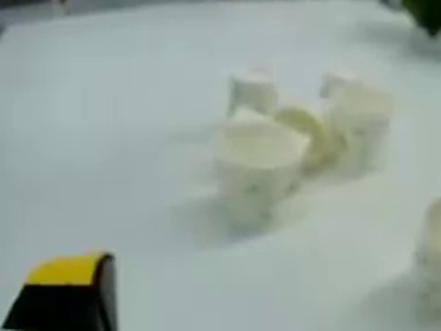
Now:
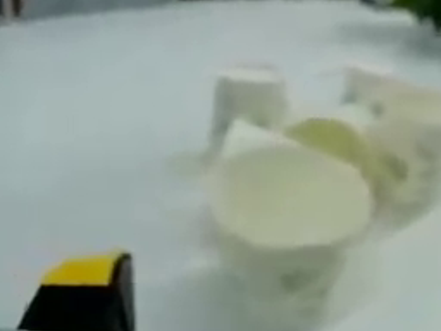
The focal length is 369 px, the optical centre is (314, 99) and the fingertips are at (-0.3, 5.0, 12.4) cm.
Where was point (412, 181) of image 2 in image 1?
[350, 152]
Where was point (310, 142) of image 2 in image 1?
[287, 122]
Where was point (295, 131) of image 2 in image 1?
[279, 115]
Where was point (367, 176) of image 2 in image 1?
[315, 146]
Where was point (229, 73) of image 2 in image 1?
[237, 73]
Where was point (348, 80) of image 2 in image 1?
[324, 81]
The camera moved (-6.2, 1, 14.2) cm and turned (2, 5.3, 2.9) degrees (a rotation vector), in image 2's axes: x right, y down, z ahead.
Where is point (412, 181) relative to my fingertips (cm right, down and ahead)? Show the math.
Match in image 1: (350, 152)
Lens distortion: small
Corrected for the turn = (350, 152) rotated by (-2, -5.3, -2.9) degrees = (319, 164)
Disparity in x = 319 - 412 = -93 px
Pixels from centre = 319 - 314 = 5 px
Depth = (focal length * move right - pixels from centre * move ahead) / disparity = (369 * (-6.2) - 5 * 14.2) / (-93) = (-2287.8 - 71) / (-93) = -2358.8 / (-93) = 25.4 cm
Right of the camera ~ 7.1 cm
Down from the camera ~ 5.9 cm
From the fingertips = (right, down, depth) - fingertips = (7.1, 5.9, 25.4) - (-0.3, 5.0, 12.4) = (7.4, 0.9, 13.0) cm
If I closed now, would that point be between the fingertips? no
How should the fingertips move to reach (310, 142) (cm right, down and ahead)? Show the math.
Match in image 1: (287, 122)
Lens distortion: small
Corrected for the turn = (287, 122) rotated by (-2, -5.3, -2.9) degrees = (254, 138)
Disparity in x = 254 - 310 = -56 px
Pixels from centre = 254 - 314 = -60 px
Depth = (focal length * move right - pixels from centre * move ahead) / disparity = (369 * (-6.2) - (-60) * 14.2) / (-56) = (-2287.8 - (-852)) / (-56) = -1435.8 / (-56) = 25.6 cm
Right of the camera = (x - centre x) * depth / focal length = (310 - 314) * 25.6 / 369 = -0.3 cm
Down from the camera = (y - centre y) * depth / focal length = (142 - 99) * 25.6 / 369 = 3.0 cm
From the fingertips = (right, down, depth) - fingertips = (-0.3, 3.0, 25.6) - (-0.3, 5.0, 12.4) = (0.0, -2.0, 13.2) cm
If I closed now, would that point be between the fingertips? no
